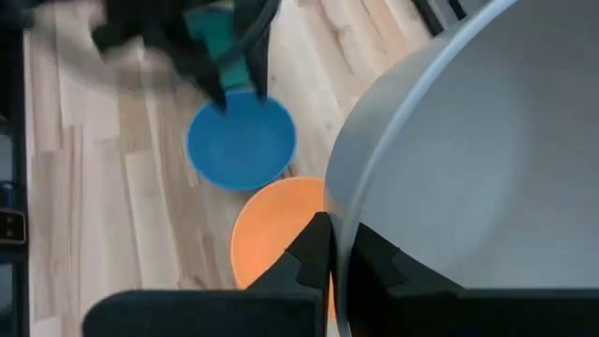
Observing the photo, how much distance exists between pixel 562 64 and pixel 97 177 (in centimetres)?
53.2

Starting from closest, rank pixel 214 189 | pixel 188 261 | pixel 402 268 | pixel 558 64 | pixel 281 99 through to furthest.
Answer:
pixel 402 268 < pixel 558 64 < pixel 188 261 < pixel 214 189 < pixel 281 99

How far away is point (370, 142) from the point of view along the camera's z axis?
7.9cm

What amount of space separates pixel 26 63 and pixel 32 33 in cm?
6.5

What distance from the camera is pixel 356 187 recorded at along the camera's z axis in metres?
0.077

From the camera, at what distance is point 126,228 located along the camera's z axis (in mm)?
431

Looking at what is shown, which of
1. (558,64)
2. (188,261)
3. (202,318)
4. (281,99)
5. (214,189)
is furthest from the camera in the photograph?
(281,99)

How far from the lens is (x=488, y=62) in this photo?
4.71 inches

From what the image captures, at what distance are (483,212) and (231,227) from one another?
35.2 cm

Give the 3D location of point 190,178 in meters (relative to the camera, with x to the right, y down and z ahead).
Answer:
(-0.168, 0.011, 0.462)

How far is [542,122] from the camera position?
5.48 inches

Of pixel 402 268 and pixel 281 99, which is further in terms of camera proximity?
pixel 281 99

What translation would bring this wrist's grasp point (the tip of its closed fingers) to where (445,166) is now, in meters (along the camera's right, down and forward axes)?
(0.056, -0.021, 0.030)

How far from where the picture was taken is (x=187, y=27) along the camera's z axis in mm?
246

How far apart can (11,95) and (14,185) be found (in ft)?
0.544

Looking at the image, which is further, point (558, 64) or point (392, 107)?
point (558, 64)

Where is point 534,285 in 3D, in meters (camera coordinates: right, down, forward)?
(0.113, 0.055, 0.145)

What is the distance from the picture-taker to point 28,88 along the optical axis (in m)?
0.499

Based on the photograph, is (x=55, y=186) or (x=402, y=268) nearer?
(x=402, y=268)

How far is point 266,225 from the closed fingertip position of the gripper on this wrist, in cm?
29.0

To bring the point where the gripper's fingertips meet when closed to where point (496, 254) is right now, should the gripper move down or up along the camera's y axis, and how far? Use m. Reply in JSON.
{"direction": "down", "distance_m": 0.023}

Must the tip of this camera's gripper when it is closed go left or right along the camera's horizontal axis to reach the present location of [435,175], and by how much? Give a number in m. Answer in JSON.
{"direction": "right", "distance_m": 0.051}

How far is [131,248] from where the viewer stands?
423mm

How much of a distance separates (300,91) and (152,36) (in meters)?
0.312

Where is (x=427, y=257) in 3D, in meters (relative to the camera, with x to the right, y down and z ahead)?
(0.060, 0.041, 0.143)

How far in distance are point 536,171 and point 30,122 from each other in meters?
0.643

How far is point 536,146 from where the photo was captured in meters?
0.144
